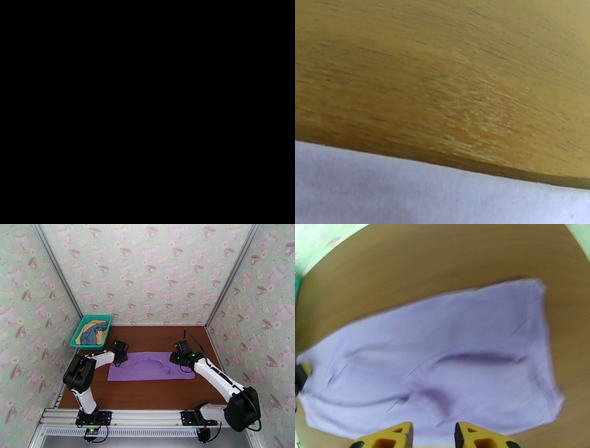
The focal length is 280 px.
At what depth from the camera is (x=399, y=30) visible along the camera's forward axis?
9.7 centimetres

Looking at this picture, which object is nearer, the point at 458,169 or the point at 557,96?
the point at 458,169

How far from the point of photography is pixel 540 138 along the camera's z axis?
0.112 m

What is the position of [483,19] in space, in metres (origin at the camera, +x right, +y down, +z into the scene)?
(0.019, -0.039, 0.110)

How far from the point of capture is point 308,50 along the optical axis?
85 mm

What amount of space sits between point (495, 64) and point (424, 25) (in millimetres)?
32

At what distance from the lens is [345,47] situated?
0.293 feet

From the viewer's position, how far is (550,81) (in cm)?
11.9

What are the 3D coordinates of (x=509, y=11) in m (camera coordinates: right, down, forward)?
(0.032, -0.046, 0.116)

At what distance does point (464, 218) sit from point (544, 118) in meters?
0.056

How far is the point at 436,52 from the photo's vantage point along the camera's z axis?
10.0 centimetres

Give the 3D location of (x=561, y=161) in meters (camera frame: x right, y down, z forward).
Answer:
(0.056, 0.020, 0.116)

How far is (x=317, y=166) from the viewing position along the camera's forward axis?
78 millimetres

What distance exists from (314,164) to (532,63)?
9.7cm

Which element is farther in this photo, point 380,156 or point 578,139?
point 578,139

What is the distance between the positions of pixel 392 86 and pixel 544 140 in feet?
0.223

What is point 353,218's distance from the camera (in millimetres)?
80

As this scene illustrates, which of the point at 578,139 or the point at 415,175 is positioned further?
the point at 578,139

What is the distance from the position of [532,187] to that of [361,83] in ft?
0.258

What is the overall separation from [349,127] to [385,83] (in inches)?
0.77

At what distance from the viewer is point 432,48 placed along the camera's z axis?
0.328ft
